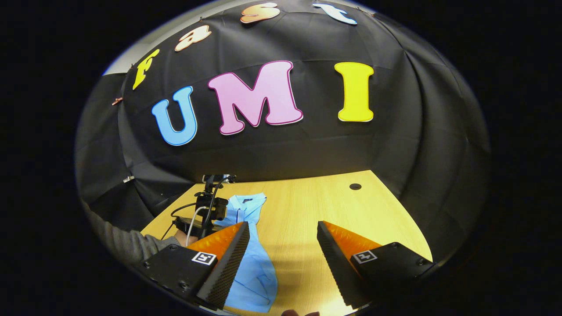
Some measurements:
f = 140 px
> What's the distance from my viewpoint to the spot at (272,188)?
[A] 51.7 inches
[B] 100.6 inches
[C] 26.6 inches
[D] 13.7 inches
[C]
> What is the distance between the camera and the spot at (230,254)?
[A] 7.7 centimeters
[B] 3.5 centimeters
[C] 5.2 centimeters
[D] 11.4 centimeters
[A]
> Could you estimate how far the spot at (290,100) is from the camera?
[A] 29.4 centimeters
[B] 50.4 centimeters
[B]
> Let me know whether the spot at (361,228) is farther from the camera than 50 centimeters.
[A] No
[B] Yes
[A]
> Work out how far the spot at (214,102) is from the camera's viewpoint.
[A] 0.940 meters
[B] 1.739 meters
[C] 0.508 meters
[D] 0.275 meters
[C]
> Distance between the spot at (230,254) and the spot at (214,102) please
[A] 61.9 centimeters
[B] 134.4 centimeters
[A]
